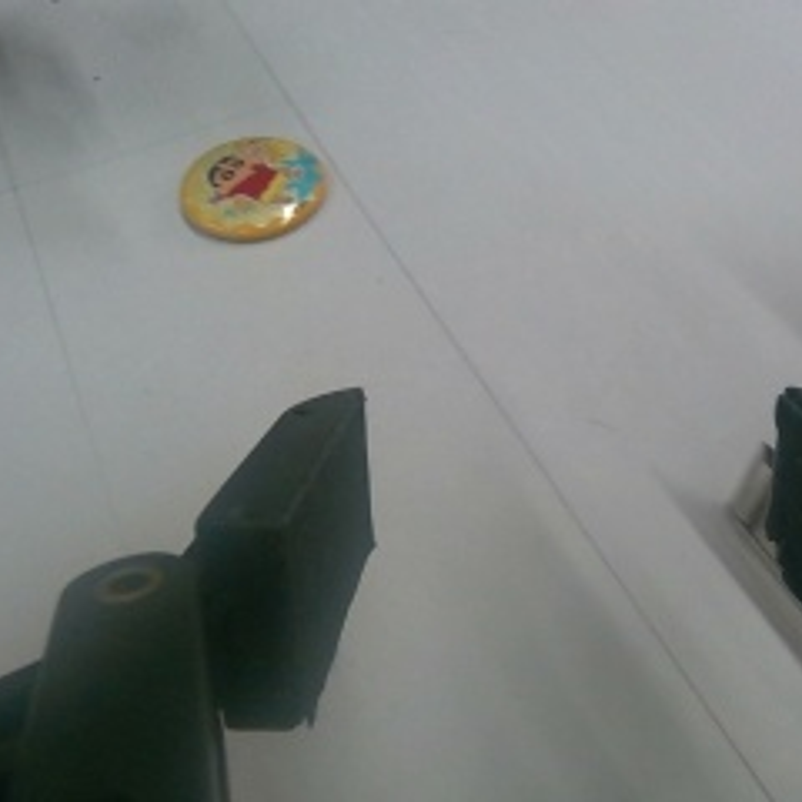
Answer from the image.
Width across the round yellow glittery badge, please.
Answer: The round yellow glittery badge measures 4.4 cm across.
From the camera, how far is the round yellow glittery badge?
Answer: Seen from the camera, the round yellow glittery badge lies at a depth of 22.1 cm.
